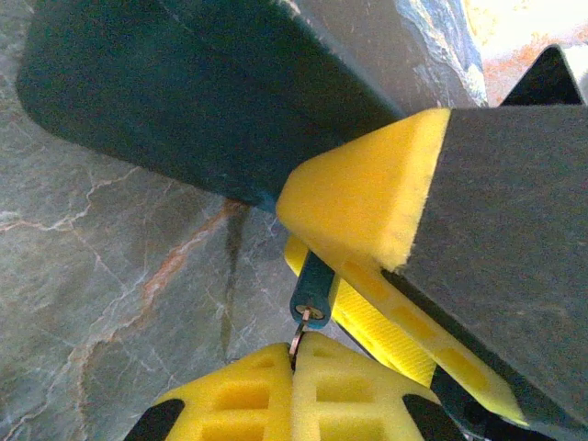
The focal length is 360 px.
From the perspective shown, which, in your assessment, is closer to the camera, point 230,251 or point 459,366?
point 459,366

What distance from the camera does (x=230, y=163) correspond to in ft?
0.343

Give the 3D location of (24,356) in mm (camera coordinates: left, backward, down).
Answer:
(60, -81, 31)

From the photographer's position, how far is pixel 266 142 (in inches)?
3.64

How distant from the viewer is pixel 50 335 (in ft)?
0.281

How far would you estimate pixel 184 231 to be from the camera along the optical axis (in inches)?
4.69

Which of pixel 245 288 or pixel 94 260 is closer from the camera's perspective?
pixel 94 260

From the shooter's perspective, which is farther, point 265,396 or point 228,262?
point 228,262

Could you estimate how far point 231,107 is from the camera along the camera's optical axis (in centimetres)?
7.9

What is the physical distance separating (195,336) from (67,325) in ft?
0.125

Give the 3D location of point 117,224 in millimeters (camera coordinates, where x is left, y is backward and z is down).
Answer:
(49, -103, 1)

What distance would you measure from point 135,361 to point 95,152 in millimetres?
60

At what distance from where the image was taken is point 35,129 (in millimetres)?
91

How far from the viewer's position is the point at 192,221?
122 millimetres

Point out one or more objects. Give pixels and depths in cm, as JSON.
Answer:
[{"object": "key", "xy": [299, 336], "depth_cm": 9.0}, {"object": "padlock", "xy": [310, 287], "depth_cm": 10.0}]

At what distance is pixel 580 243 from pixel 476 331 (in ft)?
0.069

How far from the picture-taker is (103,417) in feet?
0.299

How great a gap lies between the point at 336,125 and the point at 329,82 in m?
0.013
